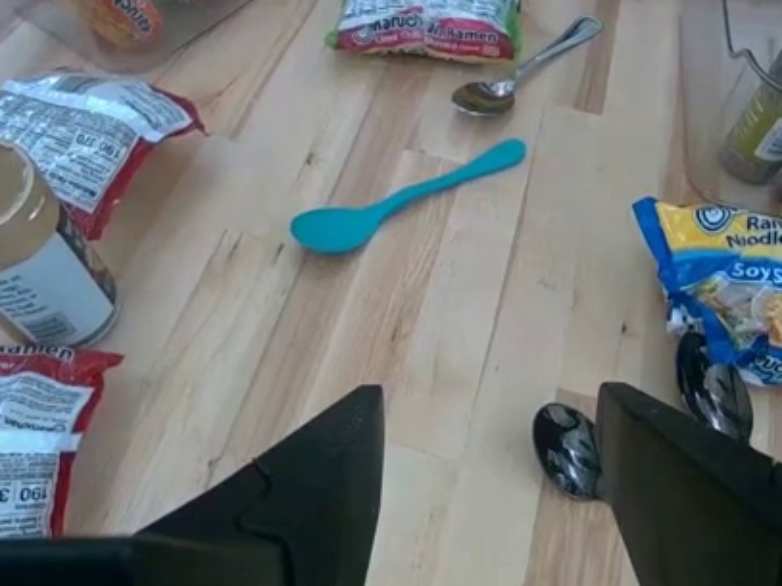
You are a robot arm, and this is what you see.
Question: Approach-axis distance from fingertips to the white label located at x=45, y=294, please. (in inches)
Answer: 6.9 inches in the pointing direction.

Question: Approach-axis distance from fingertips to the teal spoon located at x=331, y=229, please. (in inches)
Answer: 11.0 inches in the pointing direction.

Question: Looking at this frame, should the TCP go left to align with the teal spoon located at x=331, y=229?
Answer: Yes

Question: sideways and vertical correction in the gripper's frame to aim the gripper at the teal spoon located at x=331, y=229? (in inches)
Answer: Aligning the claw with the teal spoon located at x=331, y=229 in the gripper's own frame takes 3.2 inches to the left and 1.3 inches down.

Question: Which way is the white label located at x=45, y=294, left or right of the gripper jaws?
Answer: Confirmed: left.

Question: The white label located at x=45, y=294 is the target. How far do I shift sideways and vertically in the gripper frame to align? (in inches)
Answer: The gripper should go 7.8 inches to the left and 1.5 inches down.

